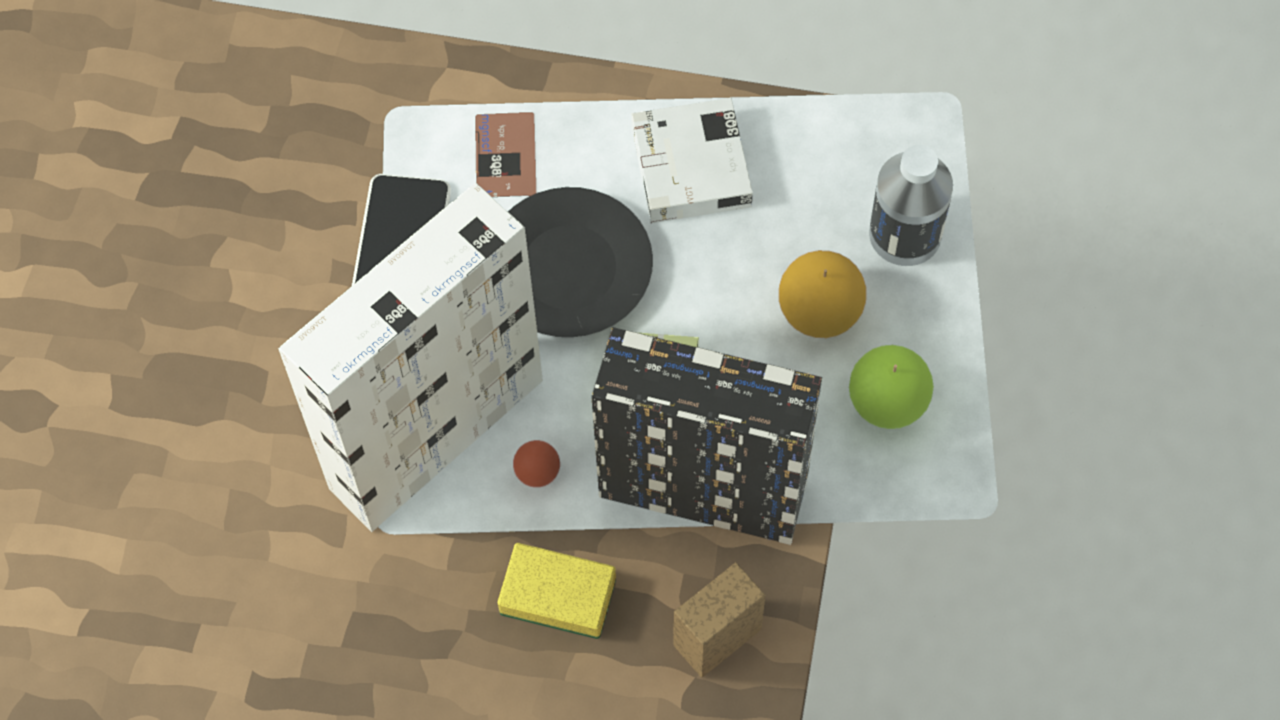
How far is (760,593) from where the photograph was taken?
1.85 metres

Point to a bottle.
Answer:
(910, 206)

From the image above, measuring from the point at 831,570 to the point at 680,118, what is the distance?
98.5 centimetres

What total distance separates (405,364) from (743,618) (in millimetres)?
337

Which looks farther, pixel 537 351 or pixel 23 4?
pixel 23 4

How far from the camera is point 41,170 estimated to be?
83.55 inches

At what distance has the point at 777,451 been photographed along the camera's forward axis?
1.79m

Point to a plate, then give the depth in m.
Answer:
(583,259), 2.074 m

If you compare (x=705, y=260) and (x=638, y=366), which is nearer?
(x=638, y=366)

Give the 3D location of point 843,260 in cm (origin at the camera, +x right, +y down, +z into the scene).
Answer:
(17.3, -8.4, 200.5)

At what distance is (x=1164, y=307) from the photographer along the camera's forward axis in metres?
3.09

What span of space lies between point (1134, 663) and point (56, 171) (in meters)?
1.47

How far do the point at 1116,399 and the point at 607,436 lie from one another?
1.34 meters

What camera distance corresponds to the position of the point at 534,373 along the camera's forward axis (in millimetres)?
2002

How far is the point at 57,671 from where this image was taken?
1.93 m

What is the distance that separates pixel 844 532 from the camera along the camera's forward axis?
296.3cm

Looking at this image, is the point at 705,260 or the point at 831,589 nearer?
the point at 705,260

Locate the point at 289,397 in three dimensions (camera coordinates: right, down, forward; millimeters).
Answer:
(-301, 32, 2027)

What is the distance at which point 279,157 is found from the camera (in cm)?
212.5
